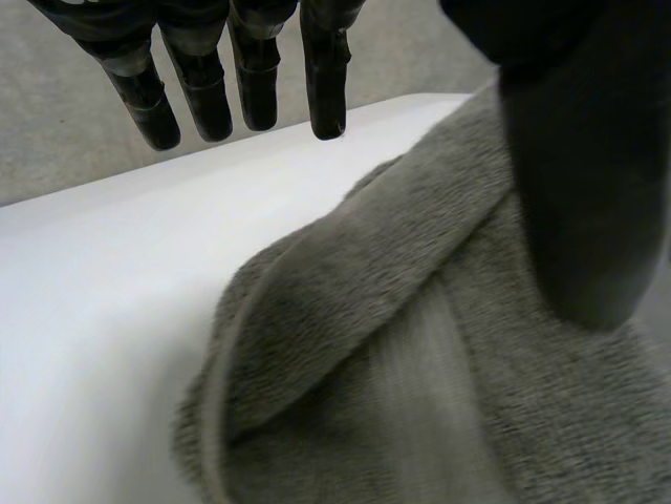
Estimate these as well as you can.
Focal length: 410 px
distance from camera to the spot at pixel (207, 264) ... 31 centimetres.
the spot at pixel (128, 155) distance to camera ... 62 centimetres.
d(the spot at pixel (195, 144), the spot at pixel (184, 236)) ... 37 centimetres.
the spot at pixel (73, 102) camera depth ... 56 centimetres.
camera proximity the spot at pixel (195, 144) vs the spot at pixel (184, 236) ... The spot at pixel (184, 236).
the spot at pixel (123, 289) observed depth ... 30 centimetres.
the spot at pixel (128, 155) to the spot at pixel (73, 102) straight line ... 10 centimetres.
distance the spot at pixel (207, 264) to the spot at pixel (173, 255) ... 4 centimetres.
